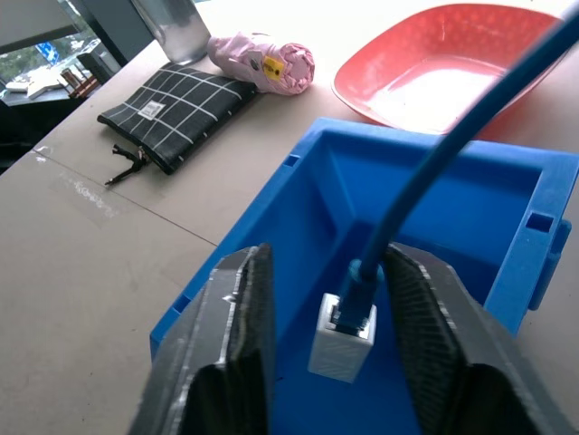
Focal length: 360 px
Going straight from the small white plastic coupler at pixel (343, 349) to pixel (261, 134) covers 32.7cm.
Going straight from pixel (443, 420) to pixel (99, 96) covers 76.3cm.
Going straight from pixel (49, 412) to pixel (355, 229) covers 27.6cm.
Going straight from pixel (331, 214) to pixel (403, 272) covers 15.4cm.
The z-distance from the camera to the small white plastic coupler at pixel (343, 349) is 10.6cm.
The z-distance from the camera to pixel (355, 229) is 25.1cm.
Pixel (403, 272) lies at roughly 8.0cm from the camera.
